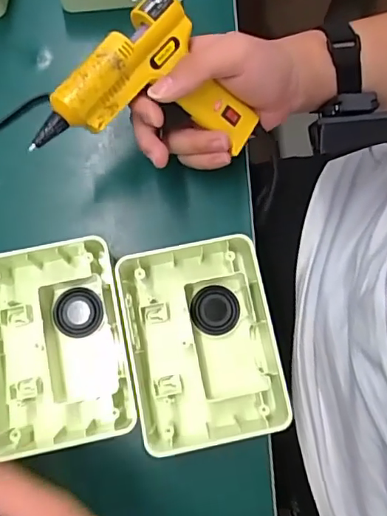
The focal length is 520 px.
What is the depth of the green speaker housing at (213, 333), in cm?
38.6
